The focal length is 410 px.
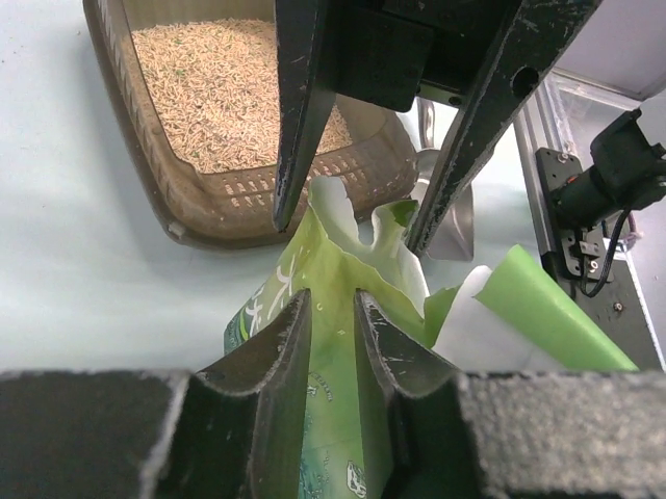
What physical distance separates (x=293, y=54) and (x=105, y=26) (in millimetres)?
313

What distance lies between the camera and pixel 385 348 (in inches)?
3.86

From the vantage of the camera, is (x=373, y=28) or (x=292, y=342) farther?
(x=373, y=28)

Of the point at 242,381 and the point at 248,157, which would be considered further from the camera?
the point at 248,157

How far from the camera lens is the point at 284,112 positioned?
15.1cm

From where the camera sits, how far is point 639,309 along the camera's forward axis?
0.488 m

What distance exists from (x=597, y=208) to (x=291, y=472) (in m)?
0.507

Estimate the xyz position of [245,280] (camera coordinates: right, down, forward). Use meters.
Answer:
(-0.084, 0.025, 0.374)

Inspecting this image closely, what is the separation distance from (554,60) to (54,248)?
0.377 metres

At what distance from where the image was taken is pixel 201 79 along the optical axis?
449 mm

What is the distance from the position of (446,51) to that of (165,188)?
0.226m

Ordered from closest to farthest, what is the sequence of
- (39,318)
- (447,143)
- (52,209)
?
(447,143), (39,318), (52,209)

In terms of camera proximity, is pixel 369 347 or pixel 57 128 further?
pixel 57 128

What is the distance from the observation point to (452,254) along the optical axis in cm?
42.4

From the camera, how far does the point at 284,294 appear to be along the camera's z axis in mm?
185

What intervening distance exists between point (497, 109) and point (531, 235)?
41.0cm

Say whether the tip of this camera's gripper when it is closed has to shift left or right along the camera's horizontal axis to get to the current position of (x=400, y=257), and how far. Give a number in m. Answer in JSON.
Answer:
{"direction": "right", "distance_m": 0.027}

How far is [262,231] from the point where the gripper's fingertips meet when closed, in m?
0.187

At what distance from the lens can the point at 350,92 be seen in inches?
7.72

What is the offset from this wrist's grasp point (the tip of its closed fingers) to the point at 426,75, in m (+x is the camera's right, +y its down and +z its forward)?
(0.043, -0.098, 0.035)

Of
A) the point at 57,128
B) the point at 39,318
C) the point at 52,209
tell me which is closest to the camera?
the point at 39,318

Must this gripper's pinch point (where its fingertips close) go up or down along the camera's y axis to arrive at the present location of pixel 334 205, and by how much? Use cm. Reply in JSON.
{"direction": "up", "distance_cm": 3.7}

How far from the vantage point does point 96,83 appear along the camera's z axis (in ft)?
1.393

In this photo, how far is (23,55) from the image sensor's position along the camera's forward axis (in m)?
0.415

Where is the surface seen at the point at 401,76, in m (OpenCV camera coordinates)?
(0.029, -0.078, 0.180)

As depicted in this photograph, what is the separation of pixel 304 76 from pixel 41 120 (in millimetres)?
372

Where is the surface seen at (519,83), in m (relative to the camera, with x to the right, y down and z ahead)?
(0.062, -0.057, 0.136)
